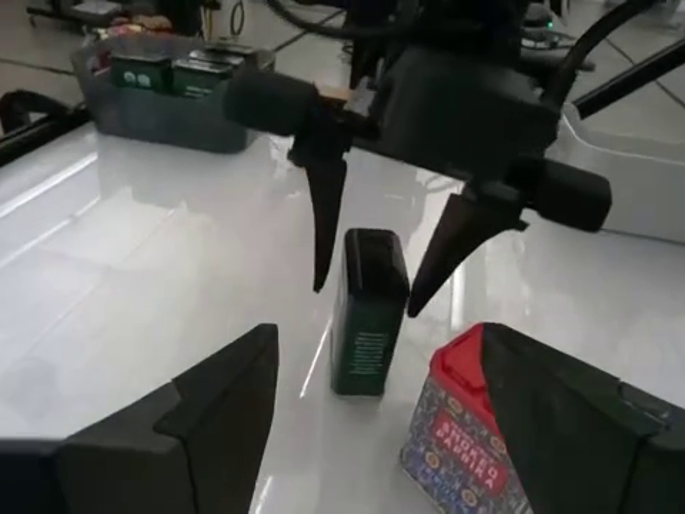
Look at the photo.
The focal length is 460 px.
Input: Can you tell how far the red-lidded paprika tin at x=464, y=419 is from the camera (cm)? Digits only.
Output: 19.0
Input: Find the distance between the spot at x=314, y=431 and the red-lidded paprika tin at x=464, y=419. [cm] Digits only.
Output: 9.6
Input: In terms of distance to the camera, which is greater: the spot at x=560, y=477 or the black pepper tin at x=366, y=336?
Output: black pepper tin at x=366, y=336
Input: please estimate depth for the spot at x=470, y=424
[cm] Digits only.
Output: 18.7
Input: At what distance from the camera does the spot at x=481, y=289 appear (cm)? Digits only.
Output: 37.2
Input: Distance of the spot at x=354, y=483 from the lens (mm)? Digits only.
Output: 231
